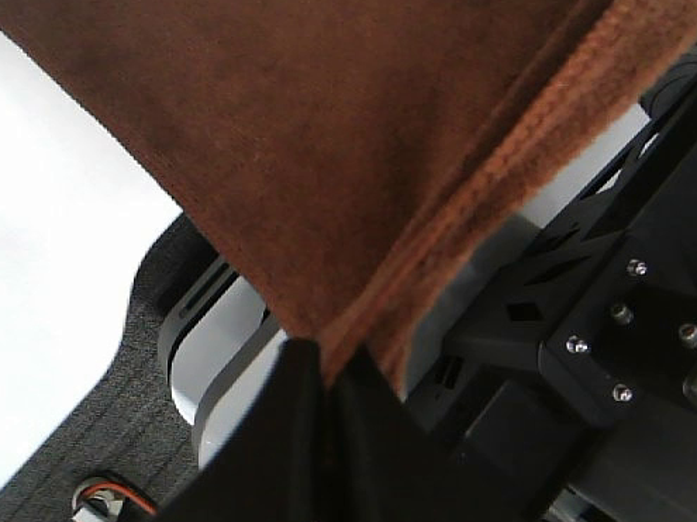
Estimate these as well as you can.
How far does the point at (452, 401) lie from the point of view of this shot? I need it in meters. No need to be exact. Digits only.
Answer: 0.45
Where along the depth axis is the point at (248, 419), counting from the camera? I need it in meters. No need to be exact. Digits only.
Answer: 0.09
How far is the point at (59, 114) from where the picture was taken? I need it in meters. No need to be exact. Digits only.
Answer: 0.28
